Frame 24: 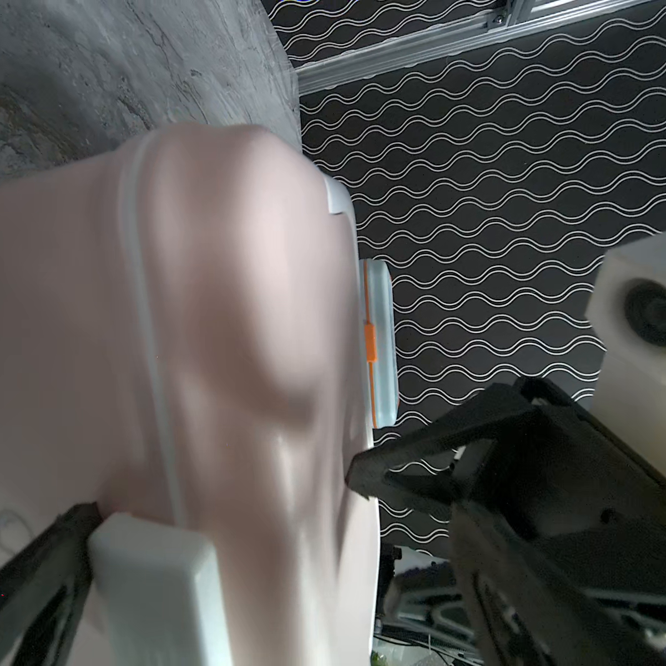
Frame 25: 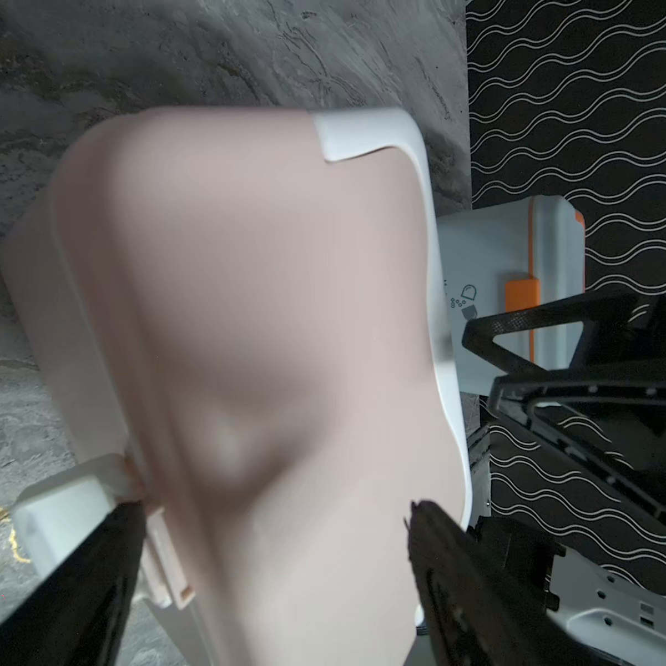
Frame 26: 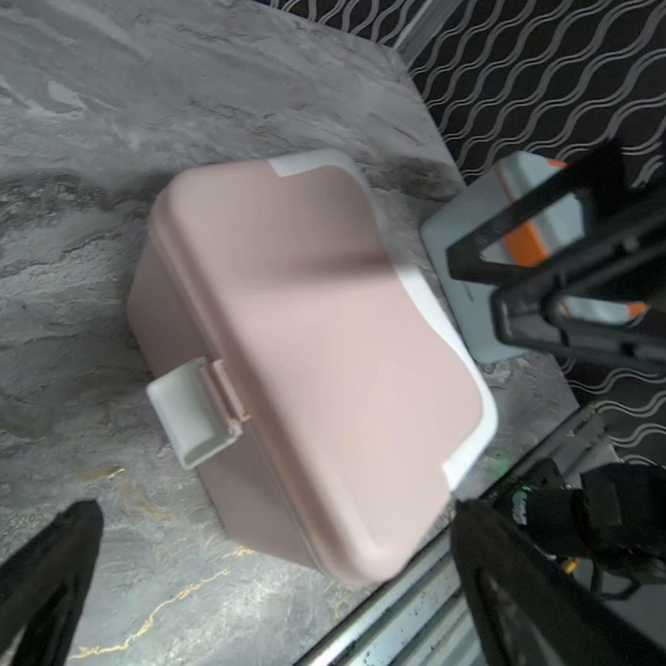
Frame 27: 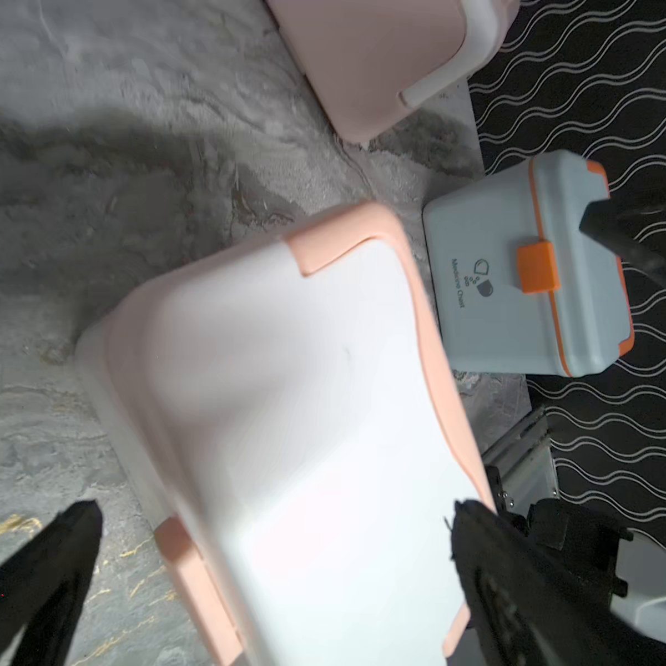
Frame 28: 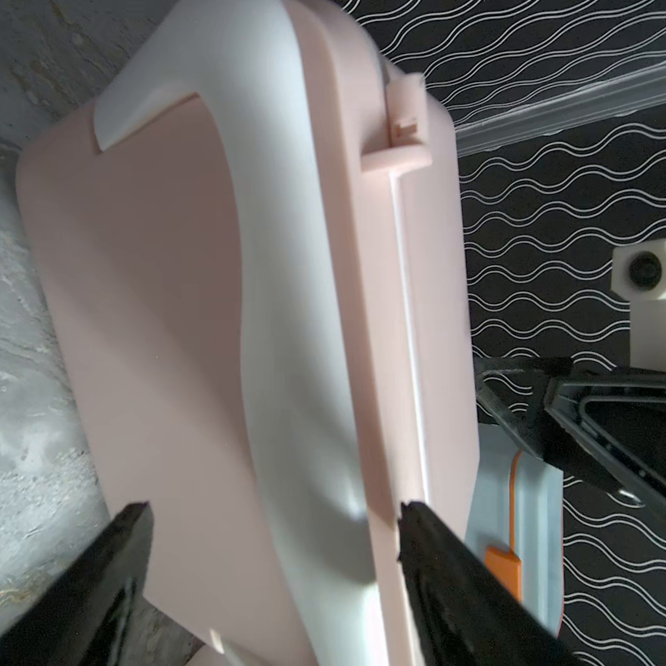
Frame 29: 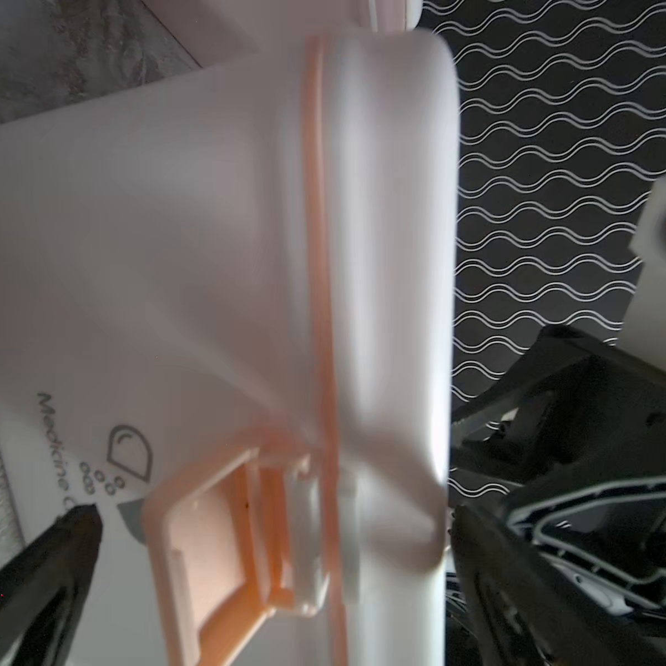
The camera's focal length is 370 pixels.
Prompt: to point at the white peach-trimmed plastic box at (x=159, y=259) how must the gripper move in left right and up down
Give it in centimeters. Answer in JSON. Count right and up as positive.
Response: {"right_cm": -2.9, "up_cm": 5.9}

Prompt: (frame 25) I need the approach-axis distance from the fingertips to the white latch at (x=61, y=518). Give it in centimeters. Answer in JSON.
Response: {"value_cm": 0.8}

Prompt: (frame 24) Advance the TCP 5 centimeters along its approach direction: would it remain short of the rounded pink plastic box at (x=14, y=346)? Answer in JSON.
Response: {"value": false}

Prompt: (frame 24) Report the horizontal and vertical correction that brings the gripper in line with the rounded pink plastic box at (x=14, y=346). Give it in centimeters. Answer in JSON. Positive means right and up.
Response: {"right_cm": -7.0, "up_cm": 3.7}

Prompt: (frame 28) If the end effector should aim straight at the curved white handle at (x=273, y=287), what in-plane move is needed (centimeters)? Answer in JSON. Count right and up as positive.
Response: {"right_cm": -0.2, "up_cm": 5.5}

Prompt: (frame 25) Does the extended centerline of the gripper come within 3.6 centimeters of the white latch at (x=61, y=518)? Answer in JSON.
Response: {"value": false}

